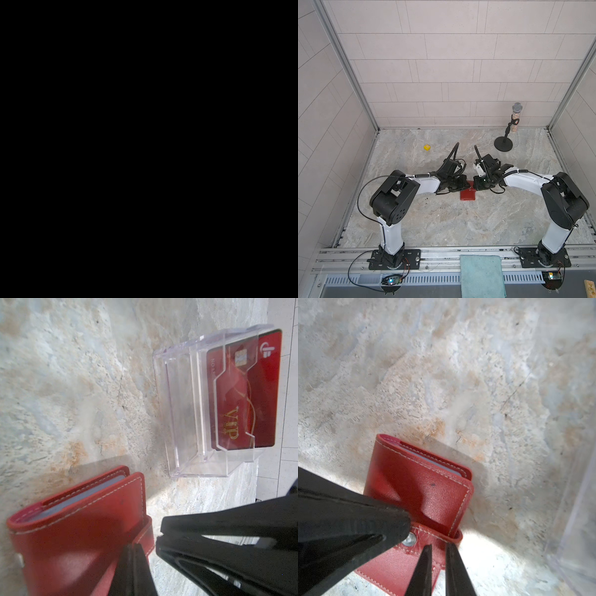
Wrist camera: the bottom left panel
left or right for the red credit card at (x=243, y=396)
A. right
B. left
A
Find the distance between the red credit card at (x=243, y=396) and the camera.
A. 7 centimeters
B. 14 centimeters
B
